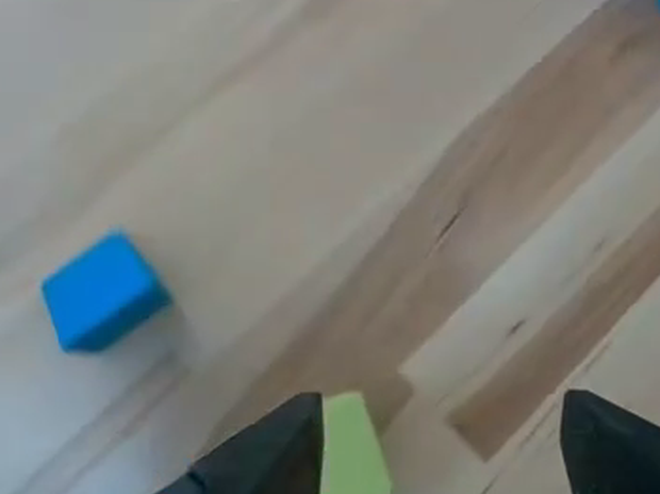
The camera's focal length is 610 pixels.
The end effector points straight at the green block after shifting 2.4 cm left and 4.6 cm down.
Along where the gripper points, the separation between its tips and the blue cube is 6.9 cm.
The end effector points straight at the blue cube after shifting 9.3 cm left and 0.3 cm up.
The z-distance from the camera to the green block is 18.1 cm.
